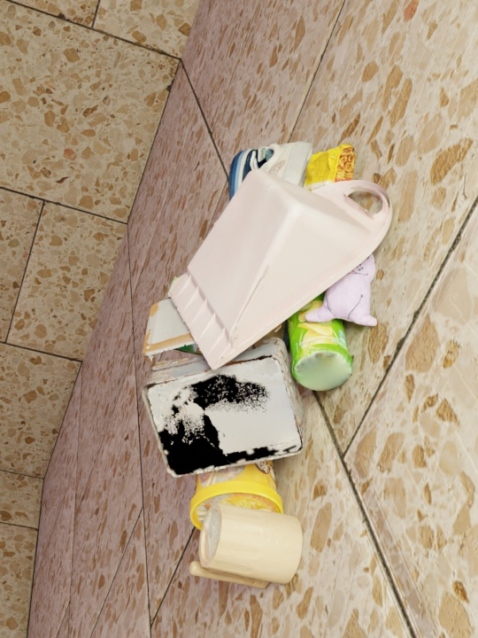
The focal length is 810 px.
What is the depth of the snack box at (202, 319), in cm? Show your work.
Edges: (176, 277), (231, 359)
Real span ~ 15.2 cm
Span in pixels = sqrt((231 - 176)**2 + (359 - 277)**2) = 99 px
Distance = focal length * real span / span in pixels = 810 * 15.2 / 99 = 124.4 cm
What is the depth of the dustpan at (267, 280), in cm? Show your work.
Edges: (190, 333), (383, 188)
Real span ~ 29.5 cm
Span in pixels = sqrt((383 - 190)**2 + (333 - 188)**2) = 241 px
Distance = focal length * real span / span in pixels = 810 * 29.5 / 241 = 99.1 cm
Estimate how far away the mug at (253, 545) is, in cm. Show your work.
Edges: (198, 537), (301, 556)
Real span ~ 12.8 cm
Span in pixels = sqrt((301 - 198)**2 + (556 - 537)**2) = 105 px
Distance = focal length * real span / span in pixels = 810 * 12.8 / 105 = 98.7 cm
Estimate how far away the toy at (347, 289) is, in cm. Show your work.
Edges: (304, 318), (375, 318)
Real span ~ 8.4 cm
Span in pixels = 375 - 304 = 71 px
Distance = focal length * real span / span in pixels = 810 * 8.4 / 71 = 95.8 cm
